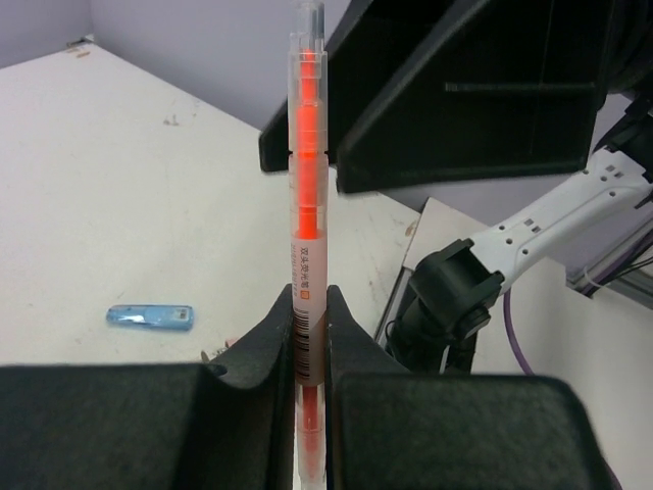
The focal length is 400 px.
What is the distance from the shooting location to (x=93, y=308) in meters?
0.415

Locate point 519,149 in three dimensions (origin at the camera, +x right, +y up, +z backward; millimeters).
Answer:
(54, 28, -114)

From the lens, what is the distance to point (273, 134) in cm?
12.5

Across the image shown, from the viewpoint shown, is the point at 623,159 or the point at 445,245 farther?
the point at 445,245

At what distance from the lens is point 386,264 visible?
0.588m

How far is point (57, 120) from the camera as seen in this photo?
22.82 inches

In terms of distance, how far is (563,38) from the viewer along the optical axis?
109mm

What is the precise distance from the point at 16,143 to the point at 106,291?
0.277 metres

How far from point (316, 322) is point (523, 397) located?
80 millimetres

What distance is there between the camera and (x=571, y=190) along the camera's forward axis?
0.405 metres

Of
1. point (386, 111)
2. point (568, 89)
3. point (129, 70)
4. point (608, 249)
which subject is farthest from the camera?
point (129, 70)

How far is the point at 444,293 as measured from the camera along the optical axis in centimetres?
40.2

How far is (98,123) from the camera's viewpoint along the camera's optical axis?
60.3 centimetres

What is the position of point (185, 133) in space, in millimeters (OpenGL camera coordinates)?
(-242, 188, -648)

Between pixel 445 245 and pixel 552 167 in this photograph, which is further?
pixel 445 245

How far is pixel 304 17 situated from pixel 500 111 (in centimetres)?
5.8

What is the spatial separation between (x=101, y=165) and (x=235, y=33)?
31.9cm

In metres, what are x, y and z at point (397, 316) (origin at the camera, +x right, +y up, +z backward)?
(0.083, -0.089, -0.512)

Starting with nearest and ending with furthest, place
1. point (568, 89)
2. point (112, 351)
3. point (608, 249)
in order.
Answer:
point (568, 89) < point (112, 351) < point (608, 249)

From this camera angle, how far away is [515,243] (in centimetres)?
40.2

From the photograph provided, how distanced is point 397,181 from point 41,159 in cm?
59.6

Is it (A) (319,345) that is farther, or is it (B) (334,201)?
(B) (334,201)

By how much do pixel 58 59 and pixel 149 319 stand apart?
55.5 centimetres
